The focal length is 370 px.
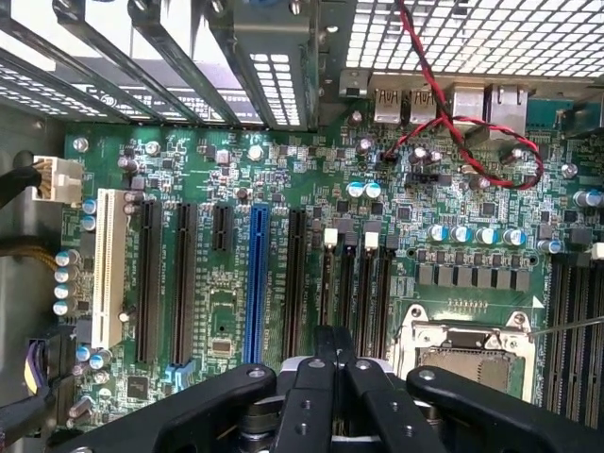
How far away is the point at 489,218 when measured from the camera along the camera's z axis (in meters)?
0.20

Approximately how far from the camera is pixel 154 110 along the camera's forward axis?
0.606 feet

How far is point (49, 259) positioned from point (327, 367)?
178 millimetres

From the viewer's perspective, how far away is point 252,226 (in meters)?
0.20

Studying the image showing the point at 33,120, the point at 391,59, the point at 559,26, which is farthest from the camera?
the point at 33,120

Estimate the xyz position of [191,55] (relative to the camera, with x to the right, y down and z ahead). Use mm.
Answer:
(-35, -56, 118)

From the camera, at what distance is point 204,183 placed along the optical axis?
20.8 centimetres

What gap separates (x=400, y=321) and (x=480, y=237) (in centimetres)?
6.2

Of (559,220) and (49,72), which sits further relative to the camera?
(559,220)

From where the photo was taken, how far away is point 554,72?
15.9 cm

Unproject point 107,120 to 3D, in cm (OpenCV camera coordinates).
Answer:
(-10.8, -6.2, 20.5)

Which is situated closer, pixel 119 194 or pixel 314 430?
pixel 314 430

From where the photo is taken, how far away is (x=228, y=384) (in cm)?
9.6

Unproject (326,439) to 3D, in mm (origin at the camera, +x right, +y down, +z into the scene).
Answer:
(5, 41, 72)

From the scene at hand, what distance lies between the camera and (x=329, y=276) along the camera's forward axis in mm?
201

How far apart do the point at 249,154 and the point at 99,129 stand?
0.09 m

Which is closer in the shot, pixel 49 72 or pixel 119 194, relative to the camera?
pixel 49 72

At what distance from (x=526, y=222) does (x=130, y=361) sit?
0.772ft

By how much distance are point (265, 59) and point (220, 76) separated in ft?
0.09

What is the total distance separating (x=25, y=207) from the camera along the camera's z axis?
0.20 m

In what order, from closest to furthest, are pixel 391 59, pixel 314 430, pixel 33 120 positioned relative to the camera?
pixel 314 430
pixel 391 59
pixel 33 120

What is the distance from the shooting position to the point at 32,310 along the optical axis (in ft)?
0.65
